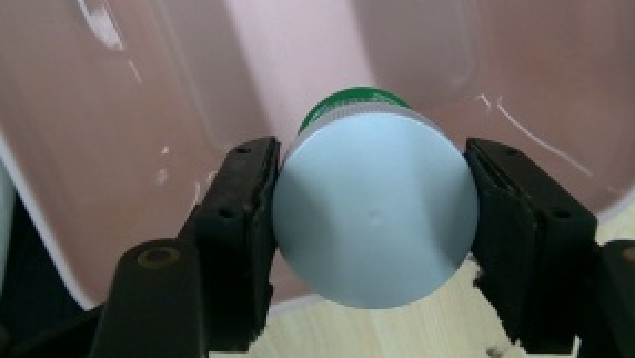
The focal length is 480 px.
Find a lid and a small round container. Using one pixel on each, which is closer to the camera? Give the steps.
Lid: pixel (167, 7), depth ≈ 22.7 cm
Small round container: pixel (376, 203), depth ≈ 7.6 cm
Comparison: 7.6 < 22.7
Closer to the camera: small round container
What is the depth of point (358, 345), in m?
0.28
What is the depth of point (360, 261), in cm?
7.8
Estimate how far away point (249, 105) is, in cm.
24.0
